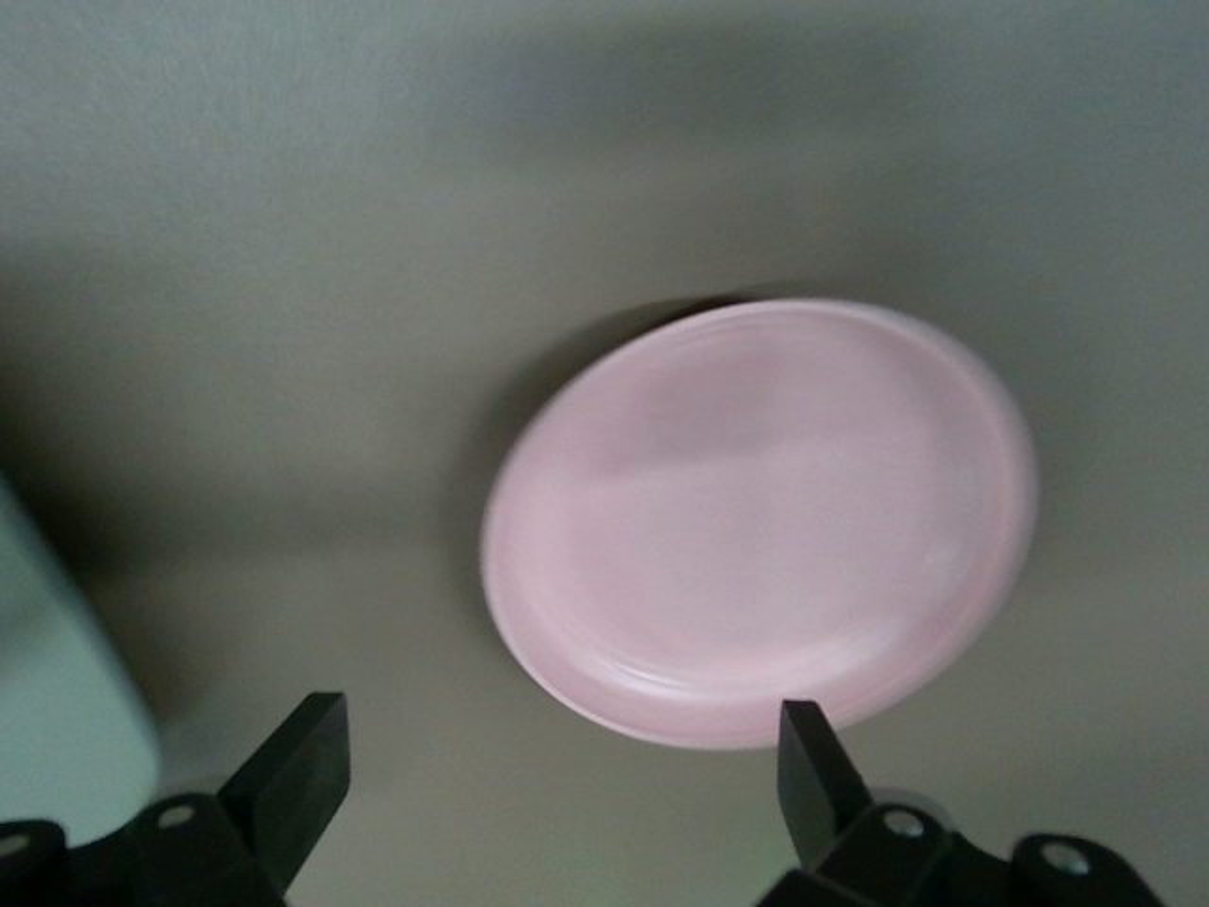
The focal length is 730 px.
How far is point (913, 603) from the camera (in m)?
0.311
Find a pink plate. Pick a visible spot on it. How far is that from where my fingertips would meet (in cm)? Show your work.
Where the fingertips would meet: pixel (564, 738), depth ≈ 16.4 cm
Pink plate: pixel (764, 520), depth ≈ 29.0 cm
Forward = object depth − fingertip depth = 29.0 − 16.4 = 12.6 cm
Right of the fingertips ≈ 7.1 cm
Down from the fingertips ≈ -3.9 cm
Distance = √(forward² + right² + down²) = √(12.6² + 7.1² + (-3.9)²) = 15.0 cm
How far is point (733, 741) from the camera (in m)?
0.324
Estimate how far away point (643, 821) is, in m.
0.380
